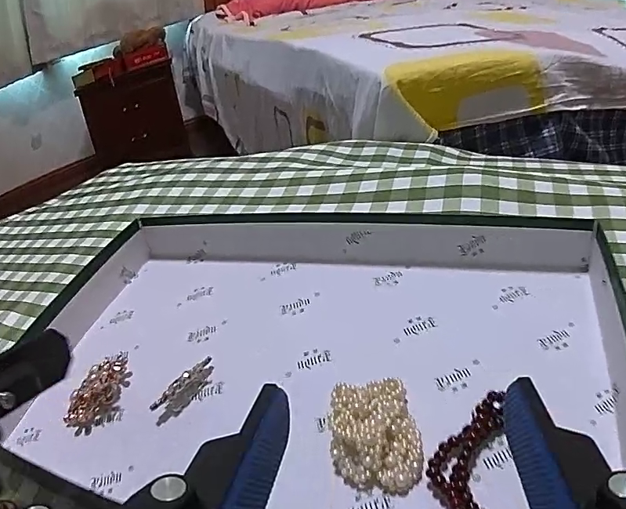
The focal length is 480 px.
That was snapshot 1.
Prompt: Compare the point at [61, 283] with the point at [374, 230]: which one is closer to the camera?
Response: the point at [374, 230]

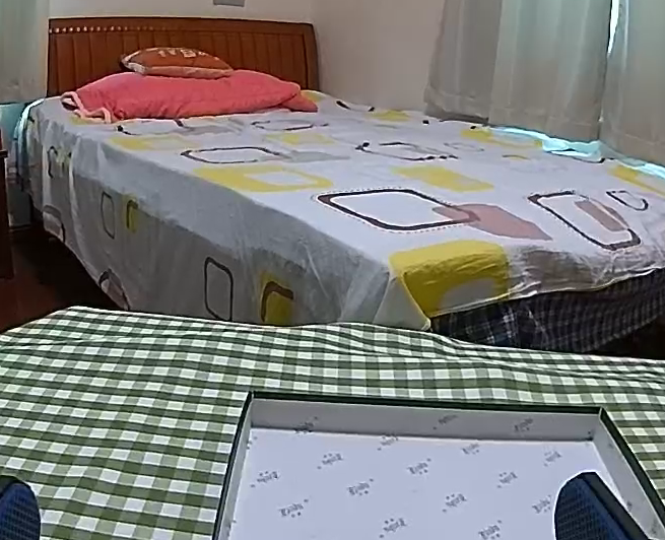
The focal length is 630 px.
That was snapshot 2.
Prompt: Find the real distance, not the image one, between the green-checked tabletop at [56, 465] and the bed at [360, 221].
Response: Straight line: 24 in.

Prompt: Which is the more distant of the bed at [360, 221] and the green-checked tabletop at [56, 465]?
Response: The bed is more distant.

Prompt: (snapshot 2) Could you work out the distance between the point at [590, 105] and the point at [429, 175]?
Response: The distance is about 37 in.

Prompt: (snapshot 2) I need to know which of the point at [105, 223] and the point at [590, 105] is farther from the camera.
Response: It would be the point at [590, 105].

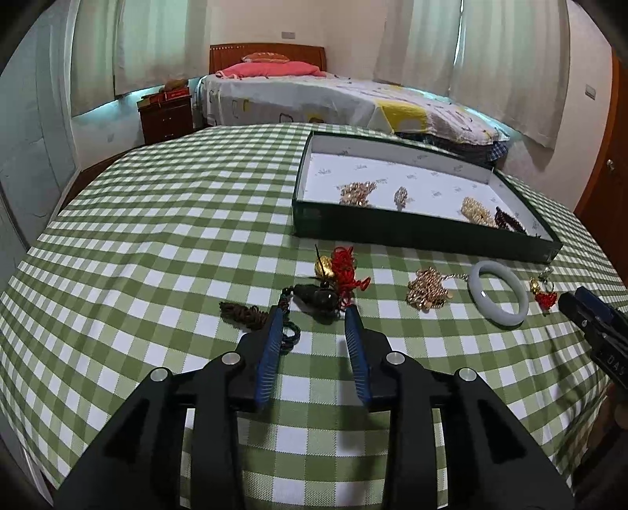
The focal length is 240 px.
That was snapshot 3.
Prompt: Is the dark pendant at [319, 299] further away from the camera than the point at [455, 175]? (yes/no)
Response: No

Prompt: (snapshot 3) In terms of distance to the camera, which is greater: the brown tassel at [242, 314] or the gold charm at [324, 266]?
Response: The gold charm is more distant.

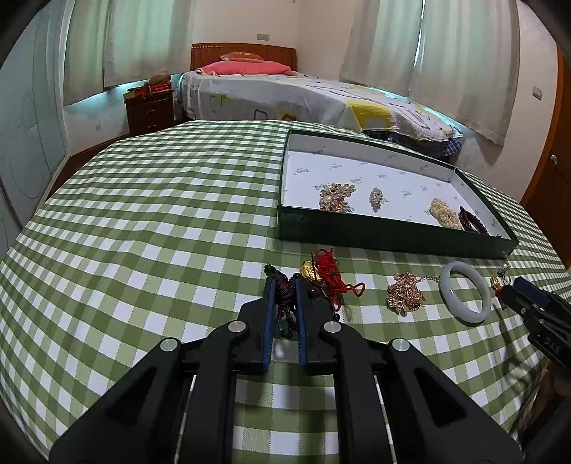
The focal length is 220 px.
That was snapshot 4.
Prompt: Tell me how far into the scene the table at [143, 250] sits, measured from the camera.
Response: Close to 6 in.

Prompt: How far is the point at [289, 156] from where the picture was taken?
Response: Close to 12 in.

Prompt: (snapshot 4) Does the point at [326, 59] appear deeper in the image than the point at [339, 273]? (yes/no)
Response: Yes

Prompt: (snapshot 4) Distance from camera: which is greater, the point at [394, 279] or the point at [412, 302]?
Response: The point at [394, 279] is deeper.

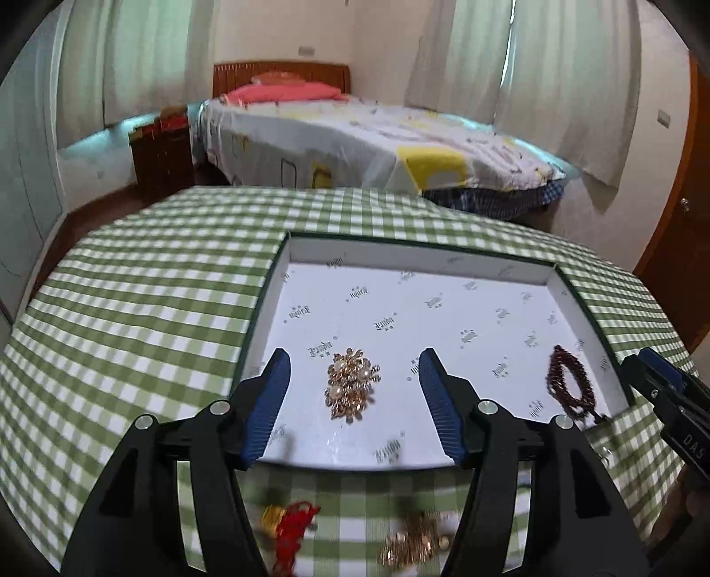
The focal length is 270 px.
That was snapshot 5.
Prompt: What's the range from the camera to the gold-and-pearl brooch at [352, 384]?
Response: It's roughly 7 in from the lens.

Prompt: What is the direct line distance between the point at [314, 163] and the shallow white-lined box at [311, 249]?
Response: 19 in or so.

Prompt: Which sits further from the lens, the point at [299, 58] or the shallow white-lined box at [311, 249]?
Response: the point at [299, 58]

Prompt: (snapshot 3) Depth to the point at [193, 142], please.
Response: 15 in from the camera.

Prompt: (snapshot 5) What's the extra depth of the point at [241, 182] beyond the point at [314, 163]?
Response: Roughly 19 in.

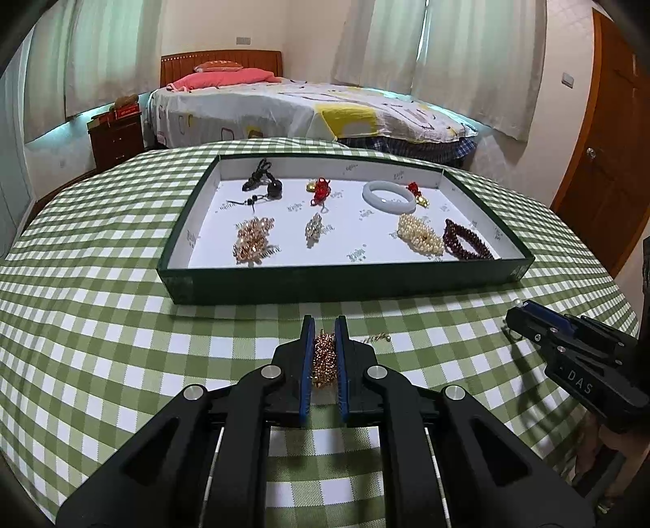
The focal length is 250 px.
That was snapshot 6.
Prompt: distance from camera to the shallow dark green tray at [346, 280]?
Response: The camera is 6 in from the shallow dark green tray at [346, 280].

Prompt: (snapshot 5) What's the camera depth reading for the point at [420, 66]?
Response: 62 in or so.

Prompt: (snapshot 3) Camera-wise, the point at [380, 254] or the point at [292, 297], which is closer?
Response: I'd say the point at [292, 297].

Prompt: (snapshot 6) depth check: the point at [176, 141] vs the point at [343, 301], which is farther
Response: The farther one is the point at [176, 141].

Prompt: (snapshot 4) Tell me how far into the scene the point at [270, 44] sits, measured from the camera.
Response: Around 79 in.

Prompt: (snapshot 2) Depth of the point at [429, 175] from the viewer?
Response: Around 55 in.

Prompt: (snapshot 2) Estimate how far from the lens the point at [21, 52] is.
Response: 85 in, roughly.

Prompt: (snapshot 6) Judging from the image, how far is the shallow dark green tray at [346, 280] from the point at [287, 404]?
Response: 4 in

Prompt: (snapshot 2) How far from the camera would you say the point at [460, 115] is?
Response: The camera is 94 in from the point at [460, 115].

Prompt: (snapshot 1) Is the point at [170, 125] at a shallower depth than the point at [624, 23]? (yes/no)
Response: No

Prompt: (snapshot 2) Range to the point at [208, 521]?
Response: Close to 17 in.

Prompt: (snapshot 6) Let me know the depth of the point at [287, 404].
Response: Close to 3 in.

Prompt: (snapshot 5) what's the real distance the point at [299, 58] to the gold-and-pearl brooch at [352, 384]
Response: My estimate is 112 in.

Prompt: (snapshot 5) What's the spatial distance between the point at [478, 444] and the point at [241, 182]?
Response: Just about 52 in.

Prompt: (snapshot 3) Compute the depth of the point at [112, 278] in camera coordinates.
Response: It's 6 in away.

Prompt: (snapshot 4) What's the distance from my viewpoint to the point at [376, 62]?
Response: Estimated at 57 in.

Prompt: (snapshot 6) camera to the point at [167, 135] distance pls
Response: It's about 48 in away.

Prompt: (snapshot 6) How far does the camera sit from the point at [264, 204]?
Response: Roughly 10 in.

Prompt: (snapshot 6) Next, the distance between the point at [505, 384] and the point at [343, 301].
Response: Best guess: 6 in.

